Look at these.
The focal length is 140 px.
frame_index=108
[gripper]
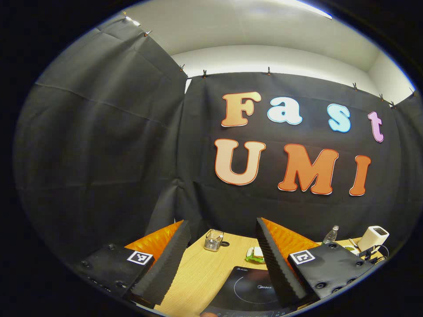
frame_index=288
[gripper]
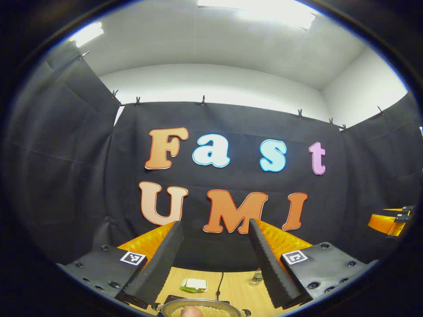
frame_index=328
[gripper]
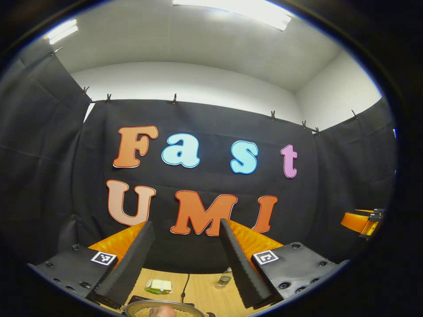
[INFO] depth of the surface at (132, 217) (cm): 63.6
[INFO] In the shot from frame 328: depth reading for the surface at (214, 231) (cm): 69.6
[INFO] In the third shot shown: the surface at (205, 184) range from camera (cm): 73.6
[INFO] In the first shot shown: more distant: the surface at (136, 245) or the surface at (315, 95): surface at (315, 95)
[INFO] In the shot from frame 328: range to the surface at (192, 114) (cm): 81.5
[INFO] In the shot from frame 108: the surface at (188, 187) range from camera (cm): 96.7
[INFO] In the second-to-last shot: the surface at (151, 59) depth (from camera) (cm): 152.3
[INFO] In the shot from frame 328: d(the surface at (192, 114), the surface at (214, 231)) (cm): 78.6
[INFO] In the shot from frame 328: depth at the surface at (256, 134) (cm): 87.2
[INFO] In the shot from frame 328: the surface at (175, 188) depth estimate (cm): 70.8
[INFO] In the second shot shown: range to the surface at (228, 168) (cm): 77.1
